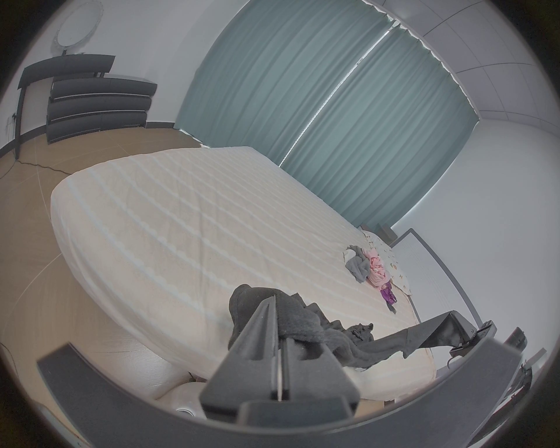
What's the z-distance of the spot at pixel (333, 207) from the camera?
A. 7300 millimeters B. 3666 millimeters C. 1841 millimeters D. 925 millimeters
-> C. 1841 millimeters
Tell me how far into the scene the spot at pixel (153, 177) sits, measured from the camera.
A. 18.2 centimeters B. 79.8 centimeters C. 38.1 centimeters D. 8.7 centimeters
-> C. 38.1 centimeters
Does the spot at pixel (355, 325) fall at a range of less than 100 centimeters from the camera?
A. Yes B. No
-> A. Yes
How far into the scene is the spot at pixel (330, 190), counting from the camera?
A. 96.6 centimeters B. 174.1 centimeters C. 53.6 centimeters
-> B. 174.1 centimeters
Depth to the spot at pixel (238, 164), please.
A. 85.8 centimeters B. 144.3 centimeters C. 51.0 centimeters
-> A. 85.8 centimeters
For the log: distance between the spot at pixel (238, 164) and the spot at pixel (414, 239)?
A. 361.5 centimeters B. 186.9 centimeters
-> B. 186.9 centimeters
